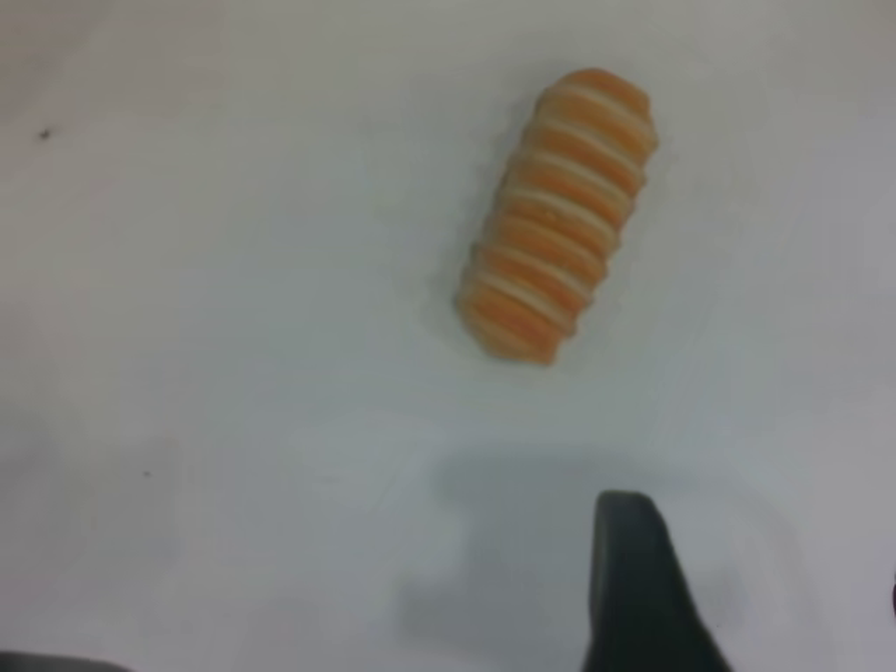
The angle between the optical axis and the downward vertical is 10 deg.
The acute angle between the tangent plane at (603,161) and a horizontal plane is 10 deg.
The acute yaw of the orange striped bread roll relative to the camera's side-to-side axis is 67 deg.
